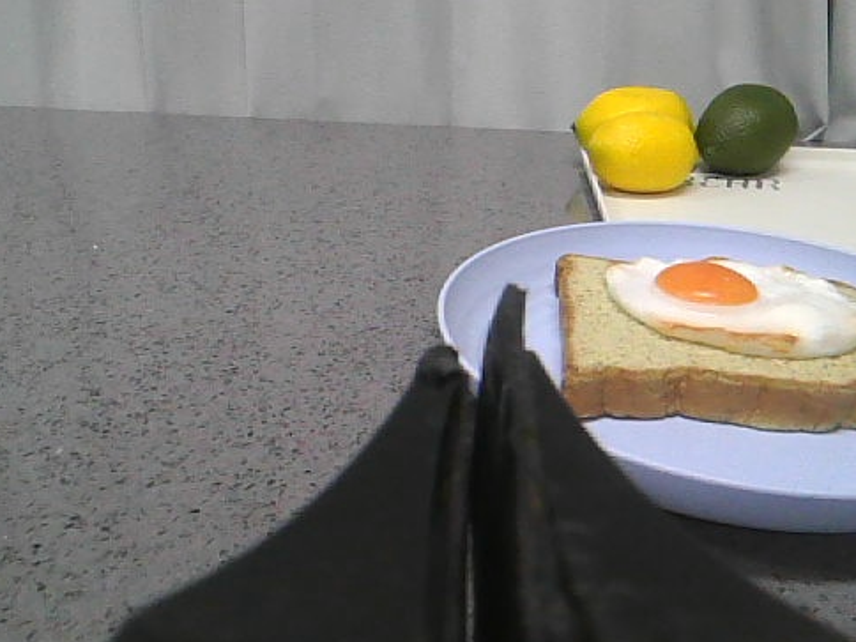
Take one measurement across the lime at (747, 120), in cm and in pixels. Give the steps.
Actual span ≈ 6.7 cm
Opposite edges: (747, 84), (747, 174)
Span in pixels = 174 − 84 = 90 px
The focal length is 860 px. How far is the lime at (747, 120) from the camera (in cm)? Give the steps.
Distance from the camera = focal length × actual span / span in pixels = 860 × 6.7 / 90 = 64.0 cm
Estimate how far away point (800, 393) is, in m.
0.301
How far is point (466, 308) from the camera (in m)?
0.355
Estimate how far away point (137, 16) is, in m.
0.759
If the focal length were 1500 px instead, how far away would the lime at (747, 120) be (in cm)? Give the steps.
Distance from the camera = focal length × actual span / span in pixels = 1500 × 6.7 / 90 = 111.7 cm
